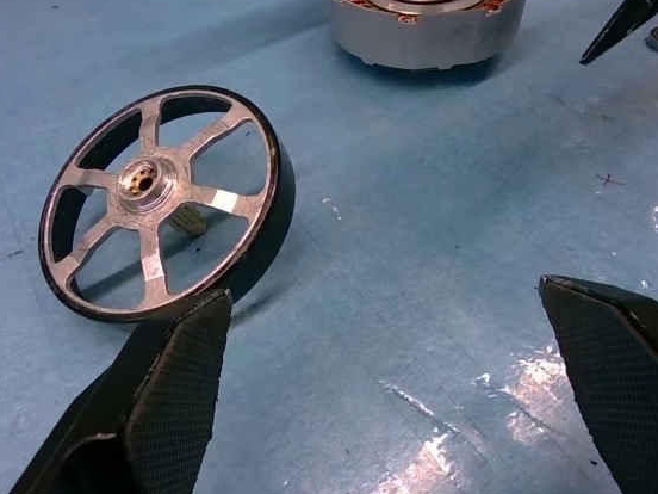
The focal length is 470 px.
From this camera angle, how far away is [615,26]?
0.154m

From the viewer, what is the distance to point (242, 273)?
0.445ft

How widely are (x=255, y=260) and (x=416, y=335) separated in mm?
53

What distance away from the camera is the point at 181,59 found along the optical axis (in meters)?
0.248

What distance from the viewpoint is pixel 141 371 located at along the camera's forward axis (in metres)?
0.070

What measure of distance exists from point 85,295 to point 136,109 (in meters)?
0.068

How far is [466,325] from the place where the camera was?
14.2 centimetres

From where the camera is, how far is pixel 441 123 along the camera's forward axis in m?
0.202

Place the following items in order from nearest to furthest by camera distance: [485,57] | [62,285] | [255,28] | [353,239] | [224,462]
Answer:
[224,462], [62,285], [353,239], [485,57], [255,28]

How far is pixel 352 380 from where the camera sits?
134 millimetres

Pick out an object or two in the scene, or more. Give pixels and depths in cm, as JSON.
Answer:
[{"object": "spoked rotor", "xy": [160, 201], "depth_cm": 14.4}]

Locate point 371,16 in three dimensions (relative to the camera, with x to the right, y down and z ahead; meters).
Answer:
(0.018, -0.100, 0.199)

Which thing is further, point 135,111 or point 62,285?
point 135,111

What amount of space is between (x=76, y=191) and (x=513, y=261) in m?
0.155

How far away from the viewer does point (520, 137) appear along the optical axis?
0.630 ft

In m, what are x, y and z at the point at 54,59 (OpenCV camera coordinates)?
(-0.151, -0.104, 0.257)

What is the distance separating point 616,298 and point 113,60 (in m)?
0.264

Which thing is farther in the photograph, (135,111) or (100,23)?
(100,23)
